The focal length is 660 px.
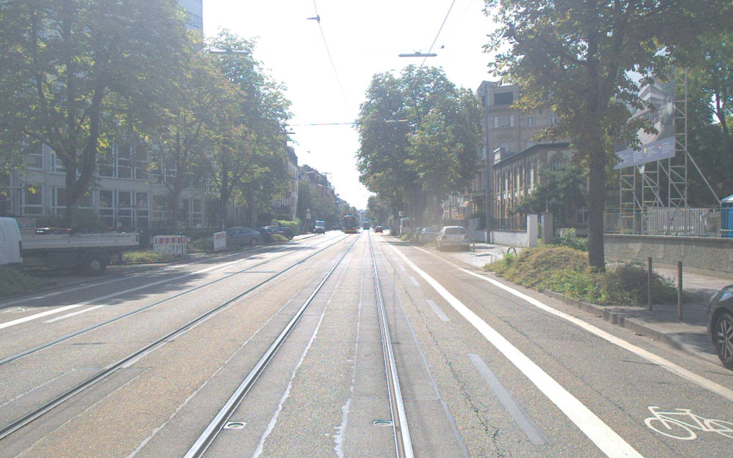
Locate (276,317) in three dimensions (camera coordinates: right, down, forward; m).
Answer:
(-1.54, 1.43, 11.16)

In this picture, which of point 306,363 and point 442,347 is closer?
point 306,363

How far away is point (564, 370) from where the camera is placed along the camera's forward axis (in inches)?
286

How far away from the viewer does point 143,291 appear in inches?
623

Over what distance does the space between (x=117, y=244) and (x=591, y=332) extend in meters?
16.2

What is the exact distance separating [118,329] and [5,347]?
5.66 ft

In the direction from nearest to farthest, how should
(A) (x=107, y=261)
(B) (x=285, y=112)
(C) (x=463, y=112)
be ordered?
1. (A) (x=107, y=261)
2. (B) (x=285, y=112)
3. (C) (x=463, y=112)

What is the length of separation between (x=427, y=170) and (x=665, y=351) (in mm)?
40432

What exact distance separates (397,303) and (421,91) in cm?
5238

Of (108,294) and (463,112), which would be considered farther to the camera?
(463,112)

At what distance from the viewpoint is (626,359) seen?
802cm

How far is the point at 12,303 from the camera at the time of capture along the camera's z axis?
554 inches

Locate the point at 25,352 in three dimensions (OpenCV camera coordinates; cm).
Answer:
(-447, 154, 858)

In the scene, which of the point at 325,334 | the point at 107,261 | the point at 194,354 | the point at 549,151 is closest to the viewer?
the point at 194,354

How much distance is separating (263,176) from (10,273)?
41.6 metres

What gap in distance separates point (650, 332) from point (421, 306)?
4.10 m

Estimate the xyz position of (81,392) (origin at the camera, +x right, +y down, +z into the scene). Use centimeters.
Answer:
(-281, 154, 647)

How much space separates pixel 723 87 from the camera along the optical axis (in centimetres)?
3251

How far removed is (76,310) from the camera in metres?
12.6

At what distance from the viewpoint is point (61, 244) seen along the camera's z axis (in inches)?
794

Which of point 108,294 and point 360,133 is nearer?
point 108,294

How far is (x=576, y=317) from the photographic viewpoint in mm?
11594

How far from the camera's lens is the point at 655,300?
12.5 metres
